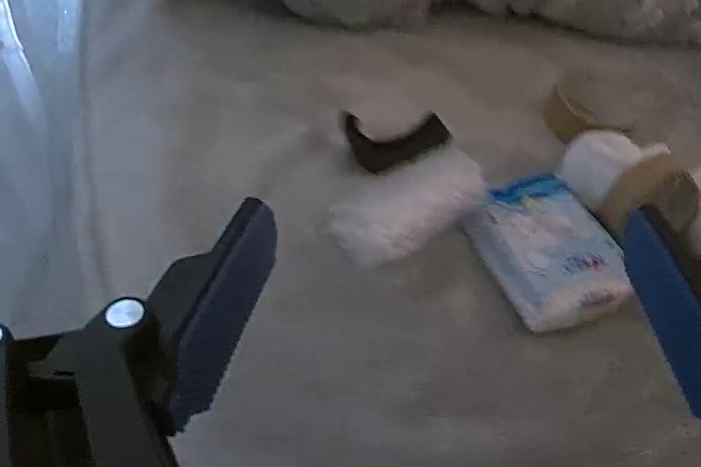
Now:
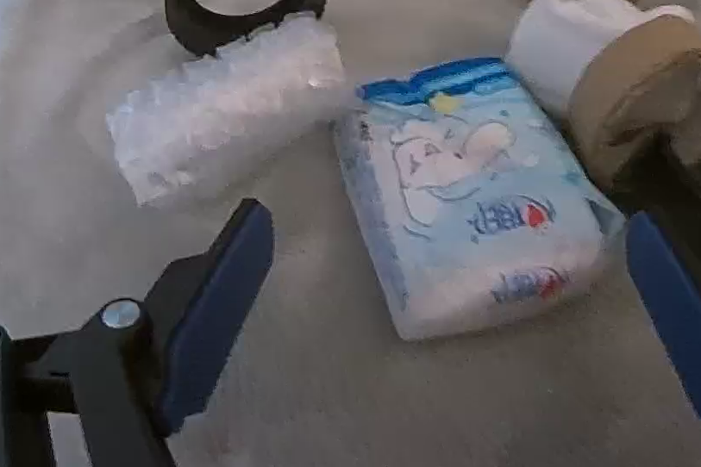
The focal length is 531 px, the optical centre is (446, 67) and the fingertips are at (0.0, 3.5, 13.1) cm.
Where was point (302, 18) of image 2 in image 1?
[452, 148]
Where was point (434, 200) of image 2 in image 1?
[542, 255]
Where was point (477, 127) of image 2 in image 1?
[553, 216]
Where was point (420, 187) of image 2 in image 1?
[532, 249]
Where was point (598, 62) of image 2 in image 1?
[621, 180]
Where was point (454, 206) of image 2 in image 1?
[554, 258]
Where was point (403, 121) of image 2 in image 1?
[511, 212]
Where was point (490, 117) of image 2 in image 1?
[558, 211]
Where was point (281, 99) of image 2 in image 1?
[454, 199]
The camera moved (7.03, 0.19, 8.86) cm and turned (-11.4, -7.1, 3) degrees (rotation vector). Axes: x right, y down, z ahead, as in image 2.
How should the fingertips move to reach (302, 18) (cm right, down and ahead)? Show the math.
Match in image 1: (452, 148)
Lens distortion: small
Without the rotation = (452, 148) rotated by (11.4, 7.1, -3) degrees = (519, 40)
Parallax in x = 519 − 302 = 217 px
Pixels from centre = 519 − 446 = 73 px
Depth = (focal length × move right − pixels from centre × move ahead) / parallax = (531 × 7.03 − 73 × 8.86) / 217 = (3732.93 − 646.78) / 217 = 3086.15 / 217 = 14.2 cm
Right of the camera ≈ -4.0 cm
Down from the camera ≈ -1.4 cm
From the fingertips = (right, down, depth) − fingertips = (-4.0, -1.4, 14.2) − (0.0, 3.5, 13.1) = (-4.0, -4.9, 1.1) cm
Would closing now pinch that exact spot? no
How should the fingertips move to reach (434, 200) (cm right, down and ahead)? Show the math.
Match in image 1: (542, 255)
Lens distortion: small
Without the rotation = (542, 255) rotated by (11.4, 7.1, -3) degrees = (613, 140)
Parallax in x = 613 − 434 = 179 px
Pixels from centre = 613 − 446 = 167 px
Depth = (focal length × move right − pixels from centre × move ahead) / parallax = (531 × 7.03 − 167 × 8.86) / 179 = (3732.93 − 1479.62) / 179 = 2253.31 / 179 = 12.6 cm
Right of the camera = (x − centre x) × depth / focal length = (434 − 446) × 12.6 / 531 = -0.3 cm
Down from the camera = (y − centre y) × depth / focal length = (200 − 67) × 12.6 / 531 = 3.2 cm
From the fingertips = (right, down, depth) − fingertips = (-0.3, 3.2, 12.6) − (0.0, 3.5, 13.1) = (-0.3, -0.3, -0.5) cm
Would closing now pinch that exact spot? yes
